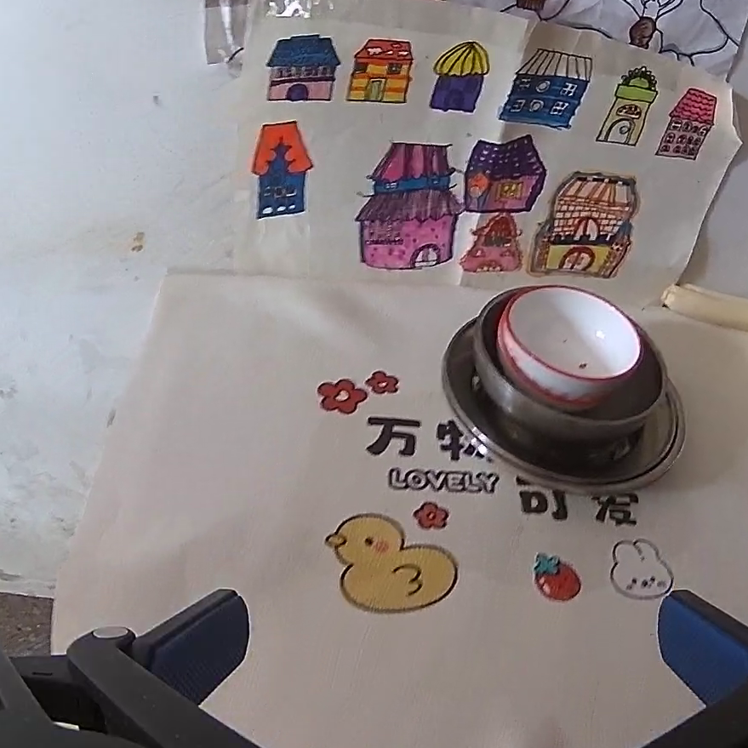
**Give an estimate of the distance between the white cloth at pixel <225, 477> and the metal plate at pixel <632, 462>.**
24.7 cm

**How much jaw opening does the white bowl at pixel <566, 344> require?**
8.6 cm

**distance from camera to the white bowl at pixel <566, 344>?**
39.0 cm

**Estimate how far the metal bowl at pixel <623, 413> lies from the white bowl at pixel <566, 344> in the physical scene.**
5.6 cm

